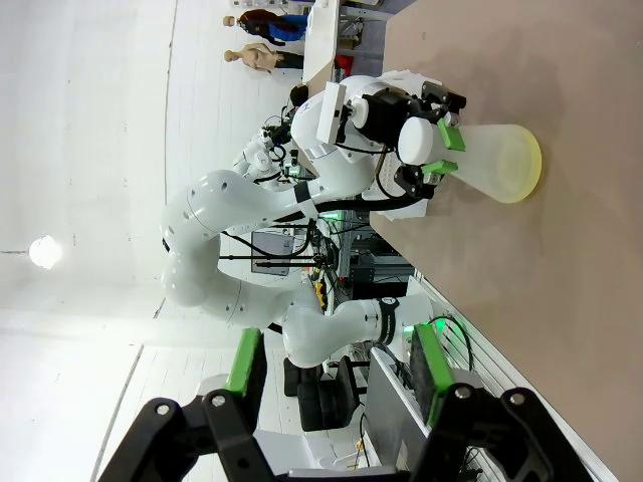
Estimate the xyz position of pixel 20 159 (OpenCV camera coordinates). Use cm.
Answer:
(-388.4, -112.8, 339.4)

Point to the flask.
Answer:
(493, 162)

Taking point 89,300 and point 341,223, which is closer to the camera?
point 341,223

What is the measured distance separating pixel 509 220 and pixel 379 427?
92.4 centimetres

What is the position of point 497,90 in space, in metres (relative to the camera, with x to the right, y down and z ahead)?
(0.254, -0.228, 0.457)

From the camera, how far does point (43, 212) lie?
146.12 inches

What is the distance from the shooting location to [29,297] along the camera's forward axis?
3815 mm

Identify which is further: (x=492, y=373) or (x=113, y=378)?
(x=113, y=378)

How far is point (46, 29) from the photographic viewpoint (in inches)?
115.94

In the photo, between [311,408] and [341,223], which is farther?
[311,408]

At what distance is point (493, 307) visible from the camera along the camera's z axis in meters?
0.483

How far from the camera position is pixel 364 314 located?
0.884 m

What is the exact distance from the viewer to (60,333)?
335.9 cm

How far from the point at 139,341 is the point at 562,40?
4182 mm

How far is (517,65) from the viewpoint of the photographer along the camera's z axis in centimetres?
40.6

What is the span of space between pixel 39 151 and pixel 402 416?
484.8 centimetres

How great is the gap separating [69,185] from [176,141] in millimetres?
1521

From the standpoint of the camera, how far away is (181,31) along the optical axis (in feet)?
11.469
